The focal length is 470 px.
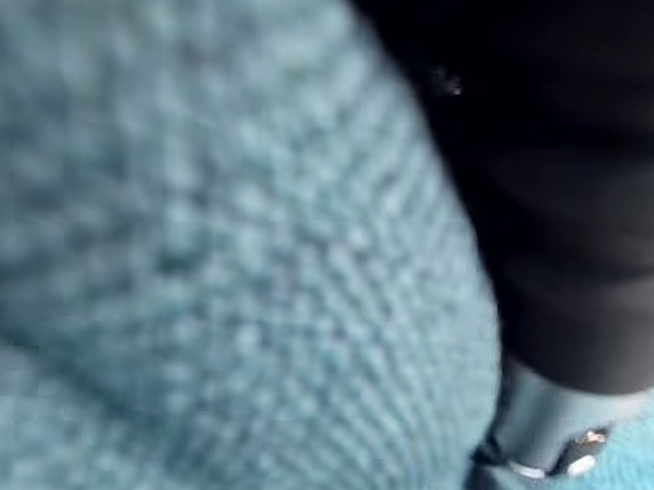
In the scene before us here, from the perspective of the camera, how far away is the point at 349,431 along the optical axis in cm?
6.0

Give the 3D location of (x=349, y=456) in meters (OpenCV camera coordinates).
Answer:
(0.003, 0.029, 0.062)

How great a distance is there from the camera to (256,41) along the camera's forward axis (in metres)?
0.045

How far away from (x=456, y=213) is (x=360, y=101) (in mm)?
22

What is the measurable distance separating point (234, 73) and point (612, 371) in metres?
0.068

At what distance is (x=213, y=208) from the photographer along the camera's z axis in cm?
4.7

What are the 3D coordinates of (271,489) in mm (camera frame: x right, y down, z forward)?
(-7, 31, 58)

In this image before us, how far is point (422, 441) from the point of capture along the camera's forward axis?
0.068 meters

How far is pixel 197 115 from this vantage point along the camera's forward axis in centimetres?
4.7

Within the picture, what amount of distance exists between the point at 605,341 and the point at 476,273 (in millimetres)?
21

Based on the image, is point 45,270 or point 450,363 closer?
point 45,270

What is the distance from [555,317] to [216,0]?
54mm

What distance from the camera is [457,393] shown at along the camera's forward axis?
2.76 inches

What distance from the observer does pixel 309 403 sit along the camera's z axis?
5.6 cm

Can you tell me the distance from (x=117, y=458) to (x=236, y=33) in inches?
1.73

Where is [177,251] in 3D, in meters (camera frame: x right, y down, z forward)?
(-0.014, 0.001, 0.048)

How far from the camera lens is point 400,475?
0.067 metres

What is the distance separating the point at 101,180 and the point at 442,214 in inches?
1.52

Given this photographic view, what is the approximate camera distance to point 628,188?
0.043m
